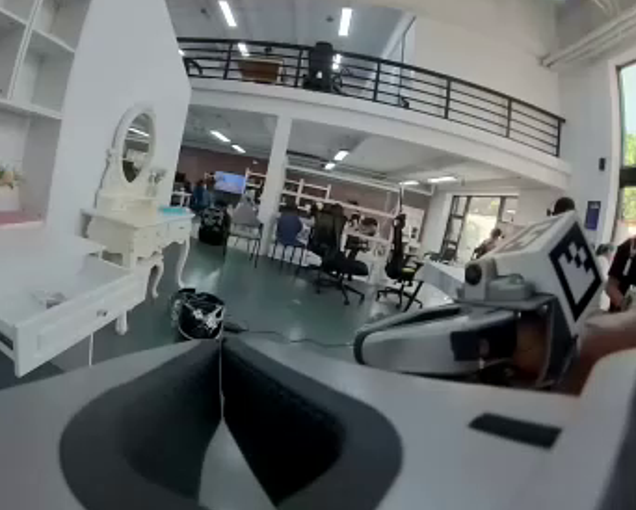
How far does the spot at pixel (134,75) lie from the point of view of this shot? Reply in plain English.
The camera sees the spot at pixel (134,75) at a depth of 145.4 centimeters.
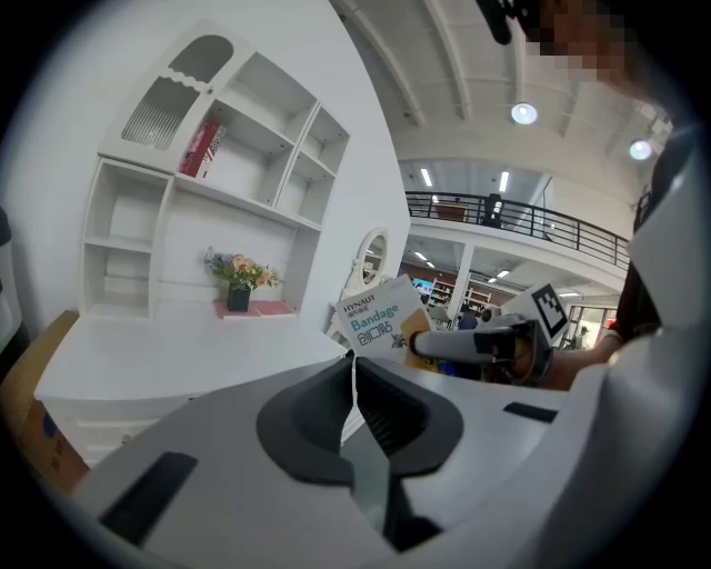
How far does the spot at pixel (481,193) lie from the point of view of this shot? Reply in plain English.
The camera sees the spot at pixel (481,193) at a depth of 424.9 centimeters.
